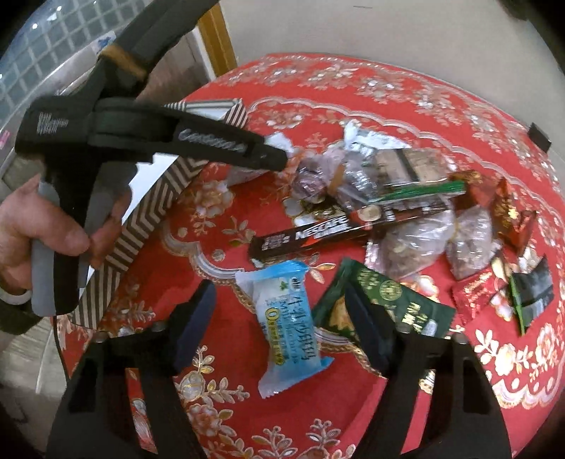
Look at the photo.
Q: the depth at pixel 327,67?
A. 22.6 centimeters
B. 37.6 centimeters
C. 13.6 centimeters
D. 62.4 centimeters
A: B
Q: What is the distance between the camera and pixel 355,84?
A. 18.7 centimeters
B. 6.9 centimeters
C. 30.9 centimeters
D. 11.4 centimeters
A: C
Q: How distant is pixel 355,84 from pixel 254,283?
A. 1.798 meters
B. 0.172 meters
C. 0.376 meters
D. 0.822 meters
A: C
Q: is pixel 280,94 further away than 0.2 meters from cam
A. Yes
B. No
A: A
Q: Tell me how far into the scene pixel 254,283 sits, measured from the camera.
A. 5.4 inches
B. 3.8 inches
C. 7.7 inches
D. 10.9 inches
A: A
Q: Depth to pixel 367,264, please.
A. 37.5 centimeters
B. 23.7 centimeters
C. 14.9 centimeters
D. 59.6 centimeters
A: C
